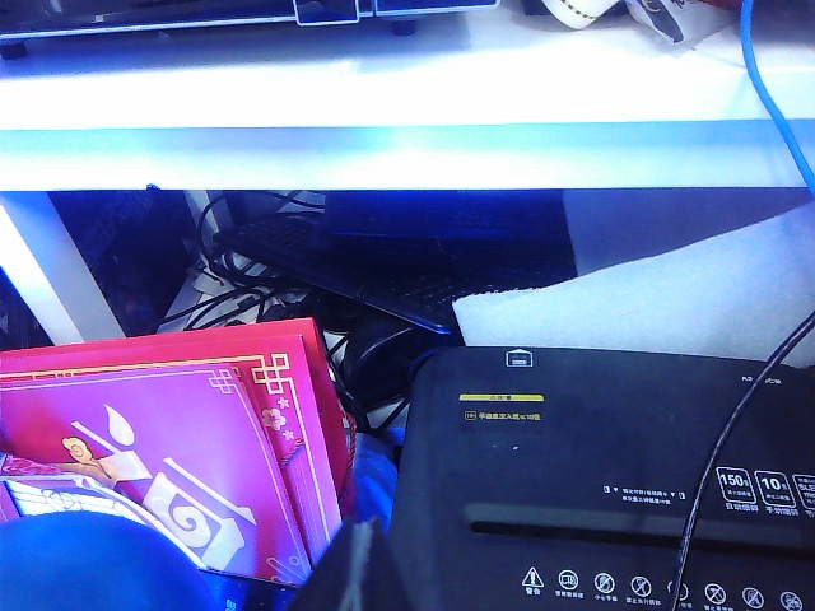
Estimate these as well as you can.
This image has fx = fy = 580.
Measured along the approach axis, the fingertips are short of the black shredder at pixel (599, 484) by 223 millimetres.
To line the gripper up with the black shredder at pixel (599, 484), it needs to move 134 millimetres right.
